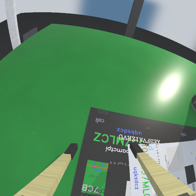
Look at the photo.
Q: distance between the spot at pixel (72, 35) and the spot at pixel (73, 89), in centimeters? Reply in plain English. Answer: Measured in 3D, the distance from the spot at pixel (72, 35) to the spot at pixel (73, 89) is 24.8 centimeters.
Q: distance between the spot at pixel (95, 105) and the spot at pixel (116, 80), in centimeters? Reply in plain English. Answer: Measured in 3D, the distance from the spot at pixel (95, 105) to the spot at pixel (116, 80) is 8.2 centimeters.
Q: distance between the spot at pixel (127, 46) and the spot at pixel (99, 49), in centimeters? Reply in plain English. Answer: Measured in 3D, the distance from the spot at pixel (127, 46) to the spot at pixel (99, 49) is 10.9 centimeters.
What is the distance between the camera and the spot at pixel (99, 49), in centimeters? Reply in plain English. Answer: The camera is separated from the spot at pixel (99, 49) by 33.7 centimeters.
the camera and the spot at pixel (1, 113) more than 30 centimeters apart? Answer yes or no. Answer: no
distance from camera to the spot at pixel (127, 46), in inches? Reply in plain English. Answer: In camera coordinates, the spot at pixel (127, 46) has a depth of 15.1 inches.
